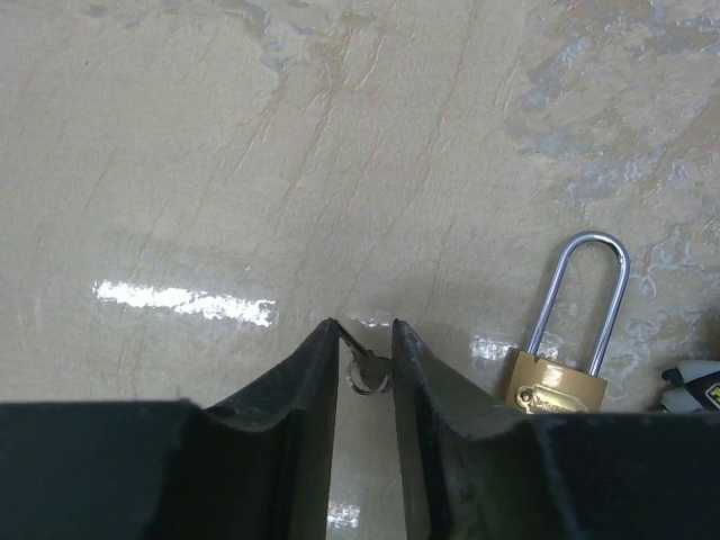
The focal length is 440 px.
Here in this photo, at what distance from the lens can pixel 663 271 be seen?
15.4cm

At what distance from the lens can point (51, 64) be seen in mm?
192

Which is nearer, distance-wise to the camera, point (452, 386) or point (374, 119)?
point (452, 386)

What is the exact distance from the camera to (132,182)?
0.182 m

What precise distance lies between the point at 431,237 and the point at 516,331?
1.80 inches

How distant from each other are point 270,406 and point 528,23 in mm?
170

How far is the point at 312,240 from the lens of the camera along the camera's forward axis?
171 mm

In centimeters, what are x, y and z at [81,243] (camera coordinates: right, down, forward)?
(-12.0, -1.4, 18.2)

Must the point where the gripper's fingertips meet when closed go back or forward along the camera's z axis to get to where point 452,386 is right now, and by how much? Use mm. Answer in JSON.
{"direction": "back", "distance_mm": 60}

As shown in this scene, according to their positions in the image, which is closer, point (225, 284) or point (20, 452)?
point (20, 452)

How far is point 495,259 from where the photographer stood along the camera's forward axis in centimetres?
16.2

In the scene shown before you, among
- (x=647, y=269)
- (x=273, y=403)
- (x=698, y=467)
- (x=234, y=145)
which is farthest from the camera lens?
(x=234, y=145)

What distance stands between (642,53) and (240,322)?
18.2 cm

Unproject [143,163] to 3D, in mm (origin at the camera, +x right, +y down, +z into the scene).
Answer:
(-94, -47, 182)

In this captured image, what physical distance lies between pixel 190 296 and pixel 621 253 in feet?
0.526

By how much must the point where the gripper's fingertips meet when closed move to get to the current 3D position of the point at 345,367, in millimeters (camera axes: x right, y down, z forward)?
(-7, 16, 15)

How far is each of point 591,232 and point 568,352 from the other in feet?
0.140

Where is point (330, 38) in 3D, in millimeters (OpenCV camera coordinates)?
(-16, -96, 178)

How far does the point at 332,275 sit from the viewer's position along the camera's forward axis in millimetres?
168

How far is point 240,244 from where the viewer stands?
6.85 inches

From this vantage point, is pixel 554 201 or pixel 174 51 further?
pixel 174 51

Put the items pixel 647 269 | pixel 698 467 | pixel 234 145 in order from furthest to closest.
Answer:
pixel 234 145 → pixel 647 269 → pixel 698 467

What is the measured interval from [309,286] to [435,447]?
113 millimetres

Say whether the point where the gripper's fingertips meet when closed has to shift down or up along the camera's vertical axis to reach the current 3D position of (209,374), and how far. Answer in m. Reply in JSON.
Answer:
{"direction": "down", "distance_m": 0.020}

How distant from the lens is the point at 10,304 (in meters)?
0.184

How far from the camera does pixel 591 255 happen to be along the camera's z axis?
0.157m

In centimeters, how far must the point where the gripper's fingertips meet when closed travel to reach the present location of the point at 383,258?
3.1
